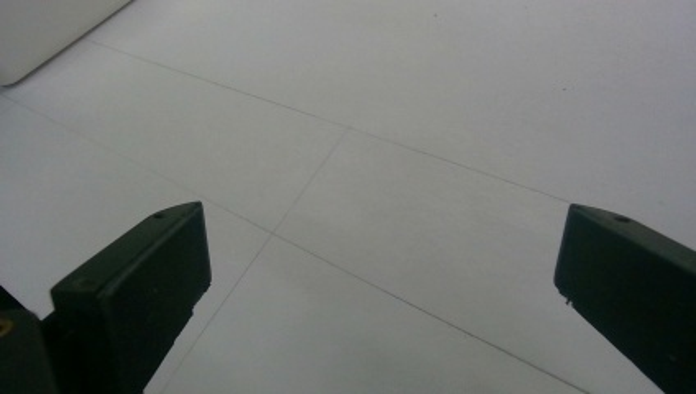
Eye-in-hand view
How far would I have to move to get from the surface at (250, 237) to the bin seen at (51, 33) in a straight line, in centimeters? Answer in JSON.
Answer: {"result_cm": 31.8}
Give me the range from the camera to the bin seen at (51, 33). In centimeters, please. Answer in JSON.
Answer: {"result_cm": 34.5}
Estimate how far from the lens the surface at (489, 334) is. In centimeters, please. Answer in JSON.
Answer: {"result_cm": 17.2}
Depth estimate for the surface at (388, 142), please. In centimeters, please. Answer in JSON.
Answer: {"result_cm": 24.2}
